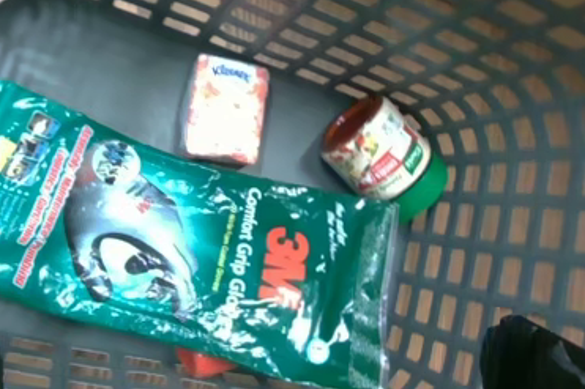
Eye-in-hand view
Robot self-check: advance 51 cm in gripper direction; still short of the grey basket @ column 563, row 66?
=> Nope.
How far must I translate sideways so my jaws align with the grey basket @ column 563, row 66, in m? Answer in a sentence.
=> For the fingers to line up with the grey basket @ column 563, row 66, the hand should shift 0.187 m to the right.
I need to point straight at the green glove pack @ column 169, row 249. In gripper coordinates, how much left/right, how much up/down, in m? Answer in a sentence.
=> To center the green glove pack @ column 169, row 249 on the tool axis, the gripper moves 0.051 m to the left and 0.126 m down.
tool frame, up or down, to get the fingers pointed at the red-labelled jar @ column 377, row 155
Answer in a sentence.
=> In the end effector's frame, the vertical direction toward the red-labelled jar @ column 377, row 155 is down.
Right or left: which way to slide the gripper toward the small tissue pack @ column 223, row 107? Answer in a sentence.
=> In the photo, the small tissue pack @ column 223, row 107 is found to the left of the gripper.
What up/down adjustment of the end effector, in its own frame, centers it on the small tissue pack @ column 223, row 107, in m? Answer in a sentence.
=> The up/down offset of the small tissue pack @ column 223, row 107 from the tool axis, in the gripper frame, is 0.055 m down.
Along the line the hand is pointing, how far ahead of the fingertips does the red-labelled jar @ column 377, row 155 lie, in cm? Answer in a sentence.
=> The approach-axis offset between the TCP and the red-labelled jar @ column 377, row 155 is 26.3 cm.
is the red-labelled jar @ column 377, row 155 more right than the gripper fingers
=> Yep.
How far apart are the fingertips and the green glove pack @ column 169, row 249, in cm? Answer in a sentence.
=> The gap between the jaw tips and the green glove pack @ column 169, row 249 is about 24.6 cm.
